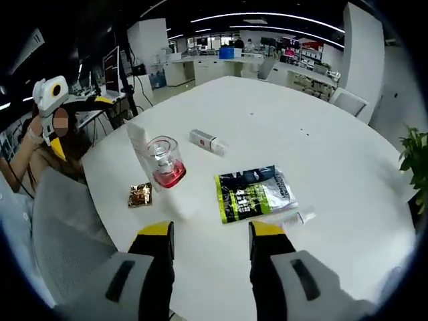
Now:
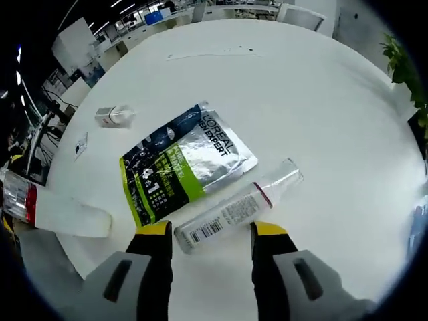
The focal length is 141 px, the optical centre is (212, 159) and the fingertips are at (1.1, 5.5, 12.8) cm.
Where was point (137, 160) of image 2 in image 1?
[231, 182]
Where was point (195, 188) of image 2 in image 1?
[267, 209]
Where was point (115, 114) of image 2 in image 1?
[217, 143]
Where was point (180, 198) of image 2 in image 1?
[257, 212]
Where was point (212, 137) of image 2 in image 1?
[280, 186]
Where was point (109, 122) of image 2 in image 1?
[205, 145]
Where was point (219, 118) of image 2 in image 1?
[284, 177]
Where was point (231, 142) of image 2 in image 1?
[288, 192]
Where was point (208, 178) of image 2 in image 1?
[274, 206]
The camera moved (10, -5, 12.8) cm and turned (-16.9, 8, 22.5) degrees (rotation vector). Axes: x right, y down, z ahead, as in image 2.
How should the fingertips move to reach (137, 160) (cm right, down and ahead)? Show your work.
Match in image 1: (231, 182)
Lens distortion: too large to triangulate
Depth by eye ≈ 17.2 cm
Right of the camera ≈ -10.2 cm
Down from the camera ≈ 0.0 cm
Offset = (right, down, depth) − fingertips = (-10.2, 0.0, 17.2) − (1.1, 5.5, 12.8) = (-11.3, -5.5, 4.4) cm
Between the fingers? no
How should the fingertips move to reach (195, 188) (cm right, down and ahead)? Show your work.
Match in image 1: (267, 209)
Lens distortion: too large to triangulate
Depth by eye ≈ 14.0 cm
Right of the camera = (x − centre x) × depth / focal length = (195 − 212) × 14.0 / 141 = -1.7 cm
Down from the camera = (y − centre y) × depth / focal length = (188 − 159) × 14.0 / 141 = 2.9 cm
Offset = (right, down, depth) − fingertips = (-1.7, 2.9, 14.0) − (1.1, 5.5, 12.8) = (-2.8, -2.6, 1.2) cm
Between the fingers? no
